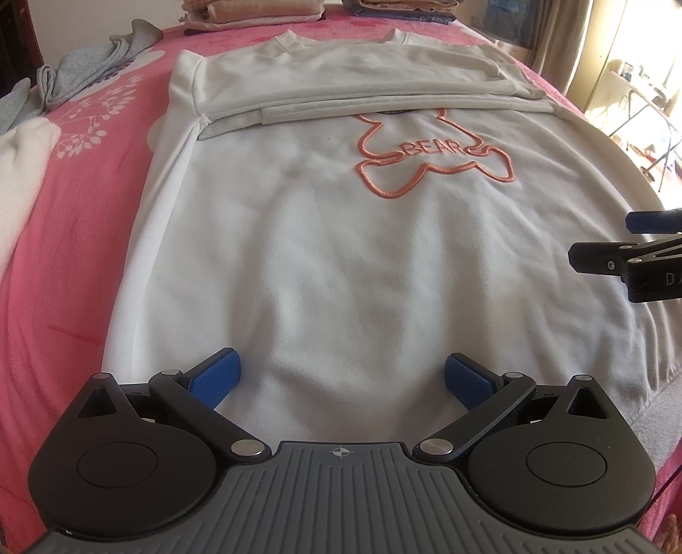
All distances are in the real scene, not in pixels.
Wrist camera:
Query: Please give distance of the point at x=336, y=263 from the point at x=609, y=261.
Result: about 15.8 cm
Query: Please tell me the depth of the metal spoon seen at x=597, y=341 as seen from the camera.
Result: not visible
